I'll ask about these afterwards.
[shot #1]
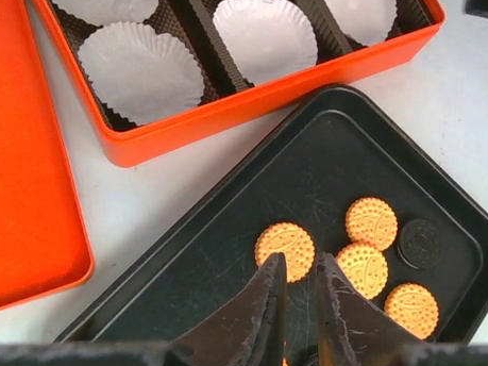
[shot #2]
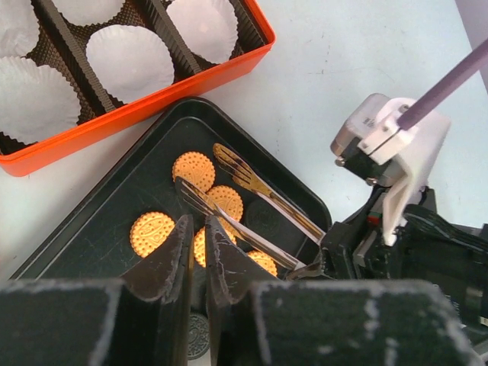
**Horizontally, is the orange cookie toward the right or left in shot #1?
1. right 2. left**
1

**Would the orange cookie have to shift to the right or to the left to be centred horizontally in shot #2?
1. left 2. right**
2

